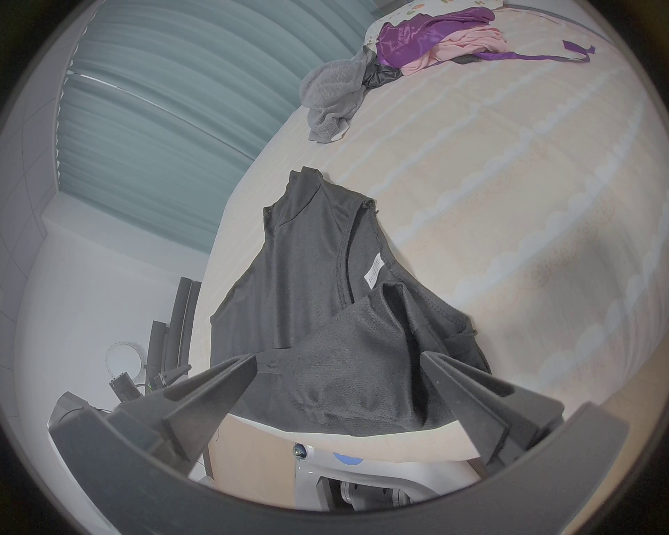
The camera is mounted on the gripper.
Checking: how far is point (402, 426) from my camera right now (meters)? Estimated at 0.100 m.
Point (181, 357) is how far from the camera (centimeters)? Maybe 151.8 cm.
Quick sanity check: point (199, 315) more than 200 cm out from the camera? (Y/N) N
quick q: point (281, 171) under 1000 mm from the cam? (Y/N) Y
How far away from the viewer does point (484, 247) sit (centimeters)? 11.2 cm or so.
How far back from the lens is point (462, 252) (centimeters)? Depth: 12.3 cm.
